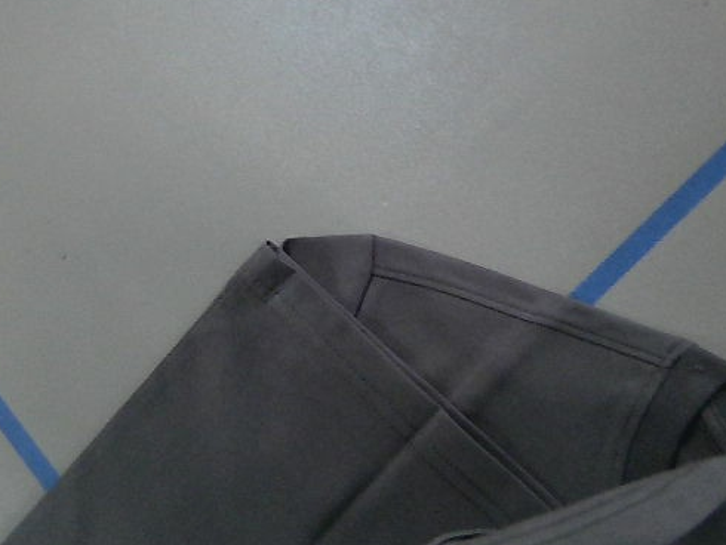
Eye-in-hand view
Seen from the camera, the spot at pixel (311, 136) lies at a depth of 321 mm.
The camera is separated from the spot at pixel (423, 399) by 294 mm.
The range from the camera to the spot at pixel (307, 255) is 312 mm.
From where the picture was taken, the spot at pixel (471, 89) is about 309 mm away.
